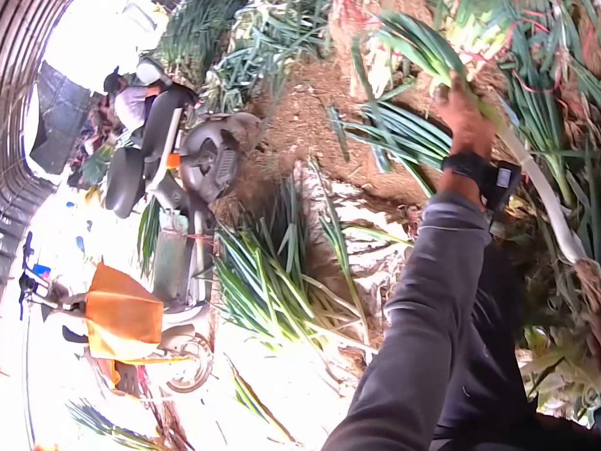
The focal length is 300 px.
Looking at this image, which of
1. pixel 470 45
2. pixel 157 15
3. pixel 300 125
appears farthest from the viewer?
pixel 157 15

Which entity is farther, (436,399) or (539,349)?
(539,349)

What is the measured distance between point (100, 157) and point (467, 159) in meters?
5.178

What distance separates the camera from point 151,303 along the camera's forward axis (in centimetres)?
97.9

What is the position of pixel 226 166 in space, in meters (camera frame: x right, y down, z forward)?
(-0.335, -0.254, 1.303)

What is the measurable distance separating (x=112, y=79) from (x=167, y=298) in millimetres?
1837

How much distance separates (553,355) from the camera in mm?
411

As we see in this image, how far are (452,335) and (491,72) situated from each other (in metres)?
0.919

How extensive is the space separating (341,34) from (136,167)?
3.057ft

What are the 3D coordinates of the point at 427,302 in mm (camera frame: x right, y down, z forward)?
(131, 82, 290)

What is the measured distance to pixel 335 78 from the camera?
1.274m

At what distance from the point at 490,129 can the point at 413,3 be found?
693 millimetres

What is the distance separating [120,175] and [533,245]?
1343mm

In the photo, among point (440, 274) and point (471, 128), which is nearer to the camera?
point (440, 274)

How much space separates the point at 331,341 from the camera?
84.2cm

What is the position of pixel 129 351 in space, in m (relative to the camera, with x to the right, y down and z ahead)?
(-0.631, 0.436, 0.881)

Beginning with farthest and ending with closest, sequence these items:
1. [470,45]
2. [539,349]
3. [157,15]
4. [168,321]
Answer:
[157,15], [168,321], [470,45], [539,349]

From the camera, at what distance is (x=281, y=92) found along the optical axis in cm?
146.7

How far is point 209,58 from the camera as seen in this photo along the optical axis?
2.249m

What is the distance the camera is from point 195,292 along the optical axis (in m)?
1.232

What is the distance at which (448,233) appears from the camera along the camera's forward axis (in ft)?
1.040

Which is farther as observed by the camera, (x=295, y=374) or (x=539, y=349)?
(x=295, y=374)

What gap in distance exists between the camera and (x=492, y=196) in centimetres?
32.9
